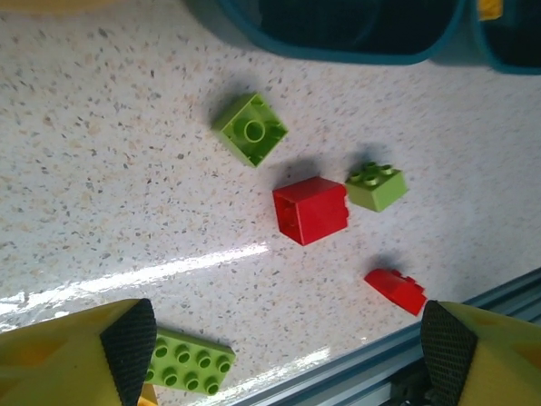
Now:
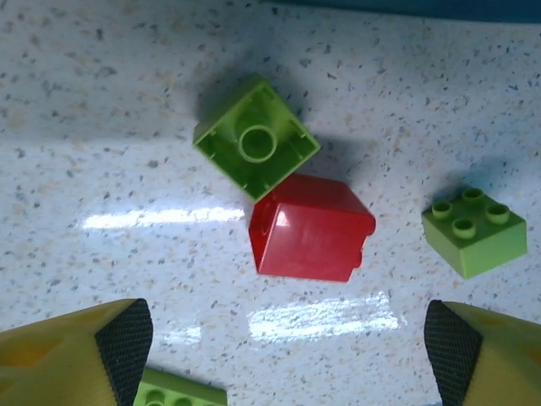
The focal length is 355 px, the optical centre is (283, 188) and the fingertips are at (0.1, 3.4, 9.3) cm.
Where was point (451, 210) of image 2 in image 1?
[361, 174]
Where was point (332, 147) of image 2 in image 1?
[288, 140]
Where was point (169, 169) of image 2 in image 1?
[190, 159]
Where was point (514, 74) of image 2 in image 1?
[377, 93]
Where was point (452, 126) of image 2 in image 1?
[351, 124]
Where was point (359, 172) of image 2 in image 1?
[305, 155]
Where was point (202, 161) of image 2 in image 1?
[212, 152]
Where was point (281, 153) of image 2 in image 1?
[267, 138]
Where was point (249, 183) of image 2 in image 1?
[251, 156]
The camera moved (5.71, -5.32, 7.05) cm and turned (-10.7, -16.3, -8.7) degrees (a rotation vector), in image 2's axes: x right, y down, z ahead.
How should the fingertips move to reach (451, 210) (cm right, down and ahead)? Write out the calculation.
In image 1: (361, 174)
Lens distortion: small
Corrected for the turn = (361, 174) rotated by (10.7, 16.3, 8.7) degrees = (488, 123)
Shift in y = 123 - 210 = -87 px
Pixels from centre = 123 - 188 = -65 px
Depth = (focal length * move down - pixels from centre * move ahead) / shift = (355 * (-5.32) - (-65) * 7.05) / (-87) = (-1888.6 - (-458.25)) / (-87) = -1430.35 / (-87) = 16.4 cm
Right of the camera = (x - centre x) * depth / focal length = (451 - 283) * 16.4 / 355 = 7.8 cm
Down from the camera = (y - centre y) * depth / focal length = (210 - 188) * 16.4 / 355 = 1.0 cm
Offset = (right, down, depth) - fingertips = (7.8, 1.0, 16.4) - (0.1, 3.4, 9.3) = (7.7, -2.4, 7.1) cm
Between the fingers? no
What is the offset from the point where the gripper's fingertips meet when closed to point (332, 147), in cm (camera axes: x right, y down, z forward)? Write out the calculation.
In image 1: (288, 140)
Lens distortion: small
Corrected for the turn = (288, 140) rotated by (10.7, 16.3, 8.7) degrees = (408, 75)
Shift in x = 408 - 332 = 76 px
Pixels from centre = 408 - 283 = 125 px
Depth = (focal length * move right - pixels from centre * move ahead) / shift = (355 * 5.71 - 125 * 7.05) / 76 = (2027.05 - 881.25) / 76 = 1145.8 / 76 = 15.1 cm
Right of the camera = (x - centre x) * depth / focal length = (332 - 283) * 15.1 / 355 = 2.1 cm
Down from the camera = (y - centre y) * depth / focal length = (147 - 188) * 15.1 / 355 = -1.7 cm
Offset = (right, down, depth) - fingertips = (2.1, -1.7, 15.1) - (0.1, 3.4, 9.3) = (2.0, -5.1, 5.8) cm
Between the fingers? no
